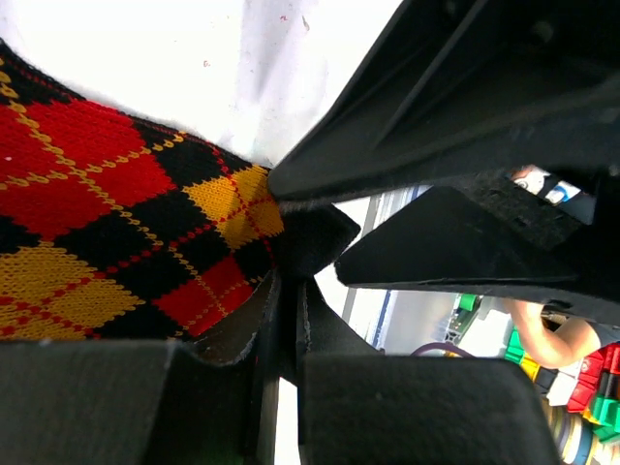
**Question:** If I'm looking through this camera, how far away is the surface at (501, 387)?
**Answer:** Somewhere near 0.033 metres.

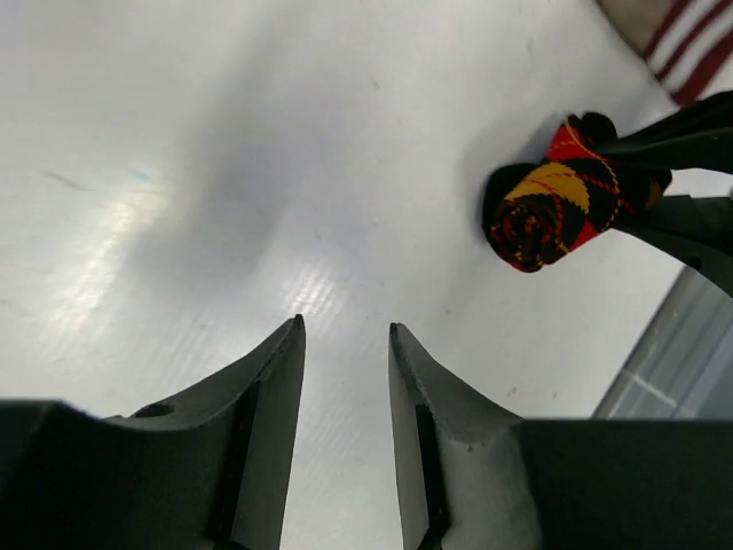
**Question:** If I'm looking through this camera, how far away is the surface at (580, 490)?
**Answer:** Somewhere near 0.031 metres.

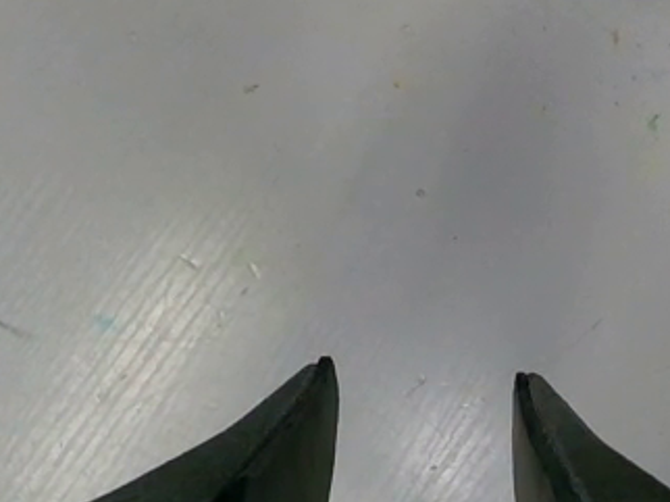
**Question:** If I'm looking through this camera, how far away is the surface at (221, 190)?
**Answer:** Somewhere near 0.321 metres.

